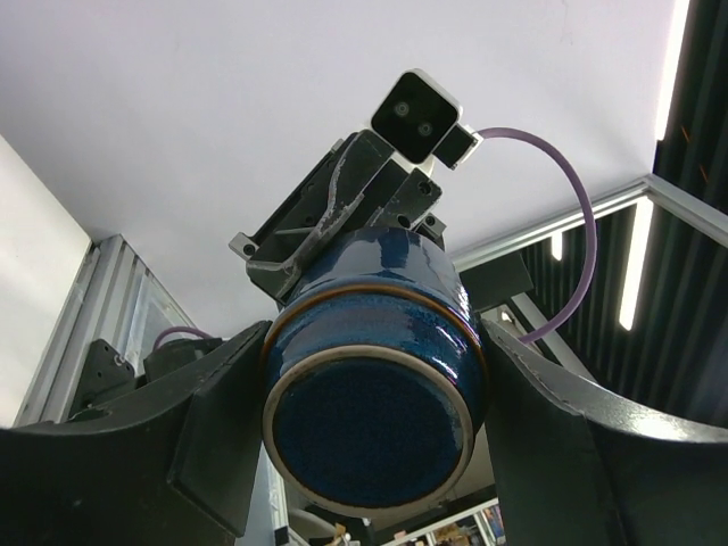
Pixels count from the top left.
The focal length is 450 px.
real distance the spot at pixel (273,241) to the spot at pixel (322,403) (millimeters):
135
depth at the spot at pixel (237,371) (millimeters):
104
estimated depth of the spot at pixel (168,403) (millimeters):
80
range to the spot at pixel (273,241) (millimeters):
221
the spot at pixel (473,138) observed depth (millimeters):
273
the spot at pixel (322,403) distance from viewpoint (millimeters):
99
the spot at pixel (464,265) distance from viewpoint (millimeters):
870
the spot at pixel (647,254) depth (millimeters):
2897
